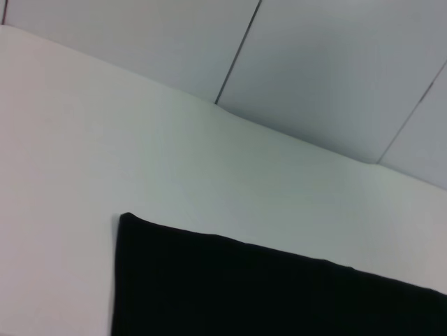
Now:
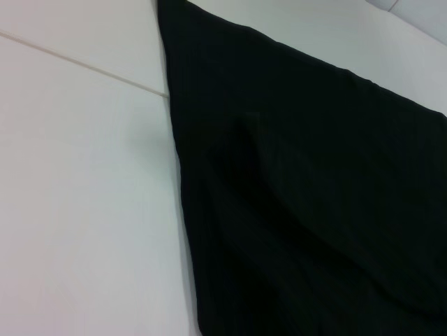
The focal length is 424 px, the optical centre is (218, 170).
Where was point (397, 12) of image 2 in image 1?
[386, 164]
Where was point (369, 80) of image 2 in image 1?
[350, 267]
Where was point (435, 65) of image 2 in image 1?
[430, 219]
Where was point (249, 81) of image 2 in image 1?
[208, 305]
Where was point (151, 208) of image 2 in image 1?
out of view
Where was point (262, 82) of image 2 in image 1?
[223, 303]
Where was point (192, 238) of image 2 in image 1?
out of view
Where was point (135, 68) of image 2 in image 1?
[77, 324]
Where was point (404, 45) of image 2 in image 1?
[393, 203]
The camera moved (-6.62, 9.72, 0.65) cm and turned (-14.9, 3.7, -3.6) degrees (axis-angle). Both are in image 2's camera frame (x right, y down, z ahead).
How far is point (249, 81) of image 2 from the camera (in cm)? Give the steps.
Match in image 1: (208, 305)
Lens distortion: small
With the camera's turn undone = (208, 305) rotated by (14.9, -3.7, 3.6) degrees = (177, 189)
Shift in y = 189 - 81 = 108 px
Pixels from centre = 189 - 170 = 19 px
Depth = (focal length * move down - pixels from centre * move ahead) / shift = (424 * 9.72 - 19 * 0.65) / 108 = (4121.28 - 12.35) / 108 = 4108.93 / 108 = 38.0 cm
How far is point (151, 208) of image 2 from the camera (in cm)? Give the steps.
Match in image 1: out of view, so can't triangulate
Depth by eye ~ 23.8 cm
